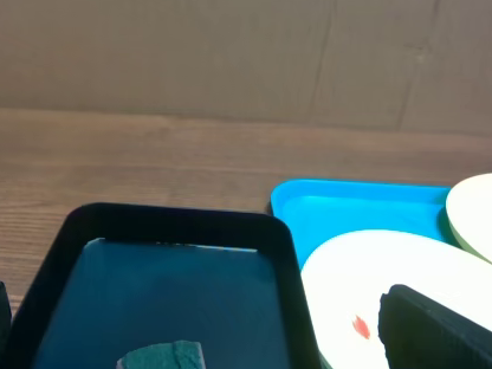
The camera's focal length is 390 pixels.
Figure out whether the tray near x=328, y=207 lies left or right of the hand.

right

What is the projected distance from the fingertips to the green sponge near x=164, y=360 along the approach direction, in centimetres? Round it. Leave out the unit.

8

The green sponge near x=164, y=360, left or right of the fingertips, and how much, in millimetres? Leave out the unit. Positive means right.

-18

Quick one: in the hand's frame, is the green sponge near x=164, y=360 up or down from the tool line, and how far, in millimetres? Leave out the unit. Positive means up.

-128

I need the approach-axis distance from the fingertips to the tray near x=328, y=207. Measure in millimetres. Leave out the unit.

282

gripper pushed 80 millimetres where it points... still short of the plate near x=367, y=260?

Yep.

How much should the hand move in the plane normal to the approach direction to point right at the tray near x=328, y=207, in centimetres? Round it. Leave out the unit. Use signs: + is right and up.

[+14, -15]

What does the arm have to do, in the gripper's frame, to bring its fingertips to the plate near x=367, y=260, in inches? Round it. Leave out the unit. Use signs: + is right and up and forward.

[+6, -6, +7]

